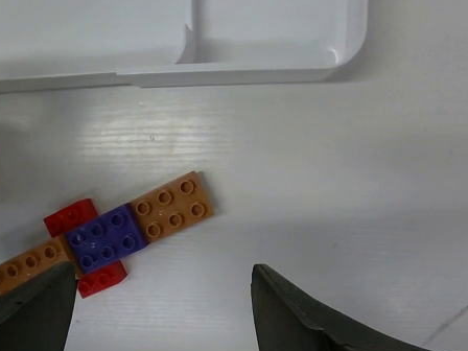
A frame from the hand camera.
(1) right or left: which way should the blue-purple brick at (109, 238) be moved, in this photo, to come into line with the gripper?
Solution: right
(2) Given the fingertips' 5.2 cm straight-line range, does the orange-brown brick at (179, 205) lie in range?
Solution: no
